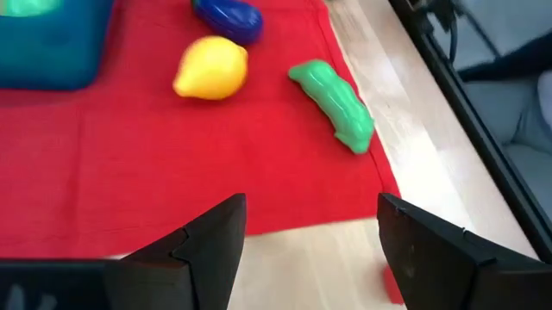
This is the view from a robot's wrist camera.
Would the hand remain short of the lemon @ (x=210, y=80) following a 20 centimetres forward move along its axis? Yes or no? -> No
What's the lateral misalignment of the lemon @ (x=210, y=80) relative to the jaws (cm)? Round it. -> Left 6 centimetres
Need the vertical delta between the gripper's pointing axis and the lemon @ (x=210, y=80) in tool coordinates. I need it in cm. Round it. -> Up 4 centimetres
